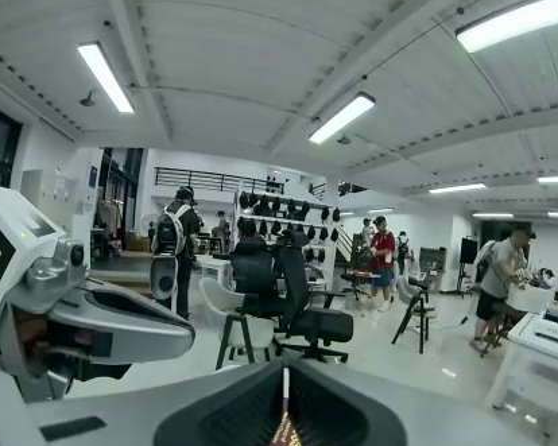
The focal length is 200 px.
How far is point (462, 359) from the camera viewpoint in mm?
1372

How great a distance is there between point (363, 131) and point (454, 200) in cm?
352.1

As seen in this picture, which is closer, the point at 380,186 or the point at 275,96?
the point at 275,96

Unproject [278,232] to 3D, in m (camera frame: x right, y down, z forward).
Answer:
(-0.011, 0.161, 3.554)

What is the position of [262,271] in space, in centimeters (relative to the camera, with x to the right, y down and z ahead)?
(-19.3, 54.2, 222.7)

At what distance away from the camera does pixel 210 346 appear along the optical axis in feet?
5.49

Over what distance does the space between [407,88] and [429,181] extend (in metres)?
3.05

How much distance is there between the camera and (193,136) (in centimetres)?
365.6

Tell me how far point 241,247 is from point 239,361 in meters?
1.29

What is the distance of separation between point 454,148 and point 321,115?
2.18 m

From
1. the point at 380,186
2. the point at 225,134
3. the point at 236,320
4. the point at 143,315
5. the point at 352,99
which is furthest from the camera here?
the point at 380,186

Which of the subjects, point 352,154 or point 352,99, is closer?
point 352,99

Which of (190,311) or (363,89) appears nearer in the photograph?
(363,89)

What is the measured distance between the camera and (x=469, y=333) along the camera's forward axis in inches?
75.63

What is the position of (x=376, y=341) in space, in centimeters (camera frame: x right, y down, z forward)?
(115.2, 135.5, 194.6)

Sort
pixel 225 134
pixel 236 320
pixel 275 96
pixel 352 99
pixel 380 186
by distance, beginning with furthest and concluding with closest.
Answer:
pixel 380 186 > pixel 225 134 > pixel 275 96 > pixel 352 99 > pixel 236 320

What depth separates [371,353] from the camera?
1667 mm

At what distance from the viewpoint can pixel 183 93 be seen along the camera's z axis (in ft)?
7.71

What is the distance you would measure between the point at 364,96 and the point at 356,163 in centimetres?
270.1

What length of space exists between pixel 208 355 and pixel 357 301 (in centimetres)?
305.6

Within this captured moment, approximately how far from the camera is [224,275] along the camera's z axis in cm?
224.5

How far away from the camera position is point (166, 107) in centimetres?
269.5

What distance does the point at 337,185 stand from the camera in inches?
176.69
